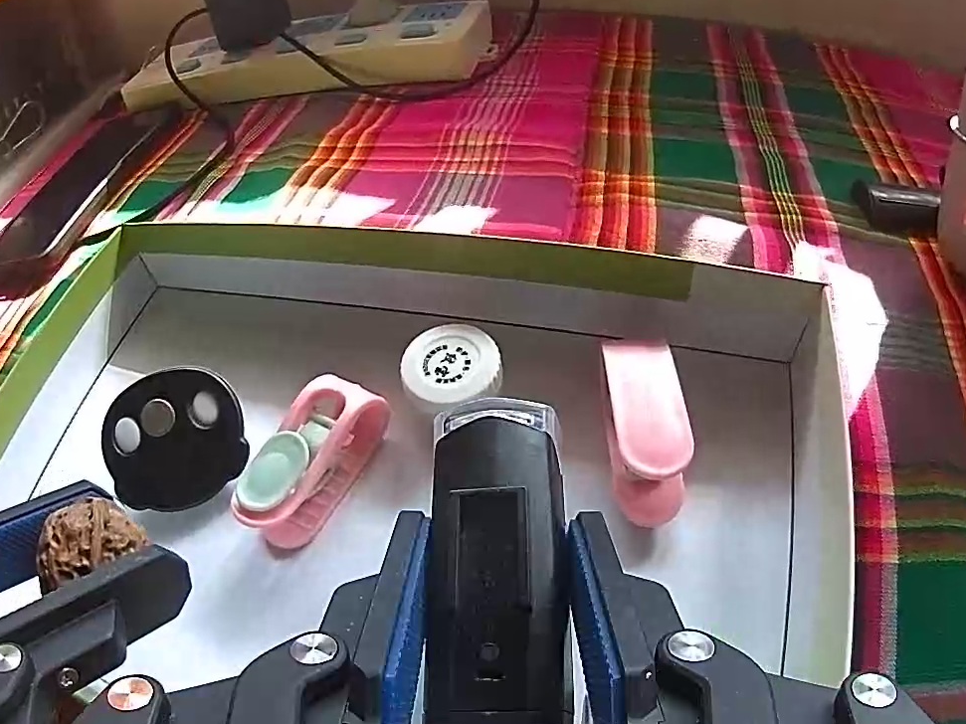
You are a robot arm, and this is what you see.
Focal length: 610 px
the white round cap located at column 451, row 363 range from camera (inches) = 6
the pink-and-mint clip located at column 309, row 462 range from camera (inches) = 6
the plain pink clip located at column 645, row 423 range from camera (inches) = 5
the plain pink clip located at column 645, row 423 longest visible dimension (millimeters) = 46
